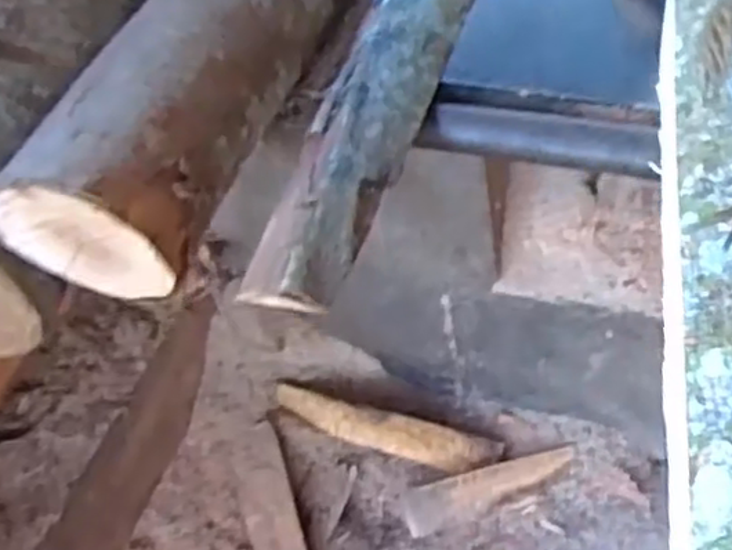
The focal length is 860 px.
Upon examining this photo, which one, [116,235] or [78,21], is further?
[78,21]

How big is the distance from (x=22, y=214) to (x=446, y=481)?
0.772m

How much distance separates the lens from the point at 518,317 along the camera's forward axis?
3.930 feet

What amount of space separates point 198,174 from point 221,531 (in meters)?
0.696

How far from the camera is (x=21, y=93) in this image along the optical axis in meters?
0.894

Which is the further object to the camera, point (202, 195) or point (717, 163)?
point (202, 195)

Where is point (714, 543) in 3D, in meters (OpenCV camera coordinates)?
(0.183, 0.140, 0.441)

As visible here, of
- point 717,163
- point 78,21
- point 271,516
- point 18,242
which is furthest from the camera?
point 271,516

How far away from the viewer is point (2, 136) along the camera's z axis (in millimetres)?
880

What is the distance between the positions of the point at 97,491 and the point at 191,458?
0.645 feet

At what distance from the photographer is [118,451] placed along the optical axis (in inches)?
47.58

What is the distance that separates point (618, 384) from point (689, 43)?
0.679 meters

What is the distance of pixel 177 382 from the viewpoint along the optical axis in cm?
133.9

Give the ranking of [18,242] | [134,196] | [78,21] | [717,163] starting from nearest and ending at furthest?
1. [717,163]
2. [134,196]
3. [18,242]
4. [78,21]

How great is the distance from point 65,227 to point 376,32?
13.40 inches

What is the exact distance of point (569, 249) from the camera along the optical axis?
1100 mm

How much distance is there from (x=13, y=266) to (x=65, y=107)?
6.21 inches

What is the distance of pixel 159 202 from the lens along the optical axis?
778 mm

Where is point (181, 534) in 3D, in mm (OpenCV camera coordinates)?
(-253, 366, 1325)

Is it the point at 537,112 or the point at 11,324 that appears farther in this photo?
the point at 11,324

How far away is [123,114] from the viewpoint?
80.4 centimetres

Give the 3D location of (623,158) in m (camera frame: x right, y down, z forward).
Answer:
(0.234, -0.106, 0.751)

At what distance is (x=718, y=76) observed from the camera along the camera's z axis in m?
0.619
